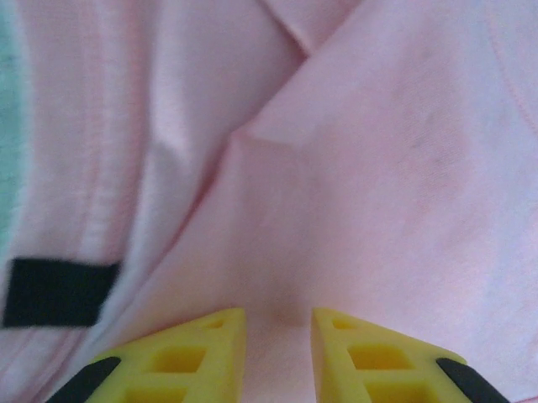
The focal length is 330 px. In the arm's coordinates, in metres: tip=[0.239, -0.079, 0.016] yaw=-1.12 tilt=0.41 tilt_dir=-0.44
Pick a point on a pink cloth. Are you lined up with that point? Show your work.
Pink cloth: pixel (279, 159)
Going straight down, the gripper lands at: (271, 315)
Gap right in the picture ≈ 0.003 m
Gap up in the picture ≈ 0.047 m
Picture right, in the arm's axes = (cos(yaw), sin(yaw)) = (cos(-1.12), sin(-1.12)) = (0.436, -0.900)
Picture up, in the arm's axes = (-sin(yaw), cos(yaw)) = (0.900, 0.436)
Move = gap right × picture right + gap up × picture up = 0.003 × (0.436, -0.900) + 0.047 × (0.900, 0.436) = (0.044, 0.018) m
Target = tip + move = (0.239, -0.079) + (0.044, 0.018) = (0.283, -0.061) m
Distance to move = √(0.044² + 0.018²) = 0.048 m
Lined up (within 0.02 m)? 0.048 ≥ 0.02, so no
